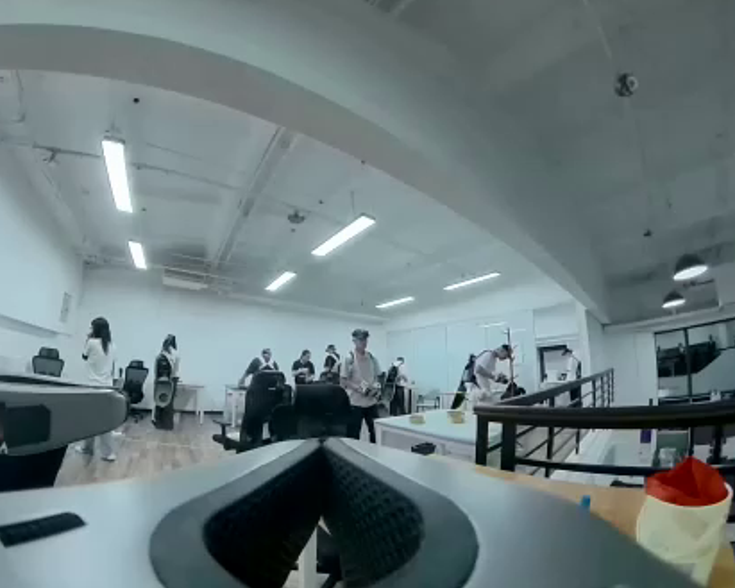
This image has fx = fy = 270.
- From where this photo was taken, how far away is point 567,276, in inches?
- 111.5 in
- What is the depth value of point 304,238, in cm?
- 492.2 cm
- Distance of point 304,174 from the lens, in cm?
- 322.6 cm
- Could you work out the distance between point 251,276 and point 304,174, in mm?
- 3414 mm
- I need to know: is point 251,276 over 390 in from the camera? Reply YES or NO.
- NO
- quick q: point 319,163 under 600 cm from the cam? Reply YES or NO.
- YES
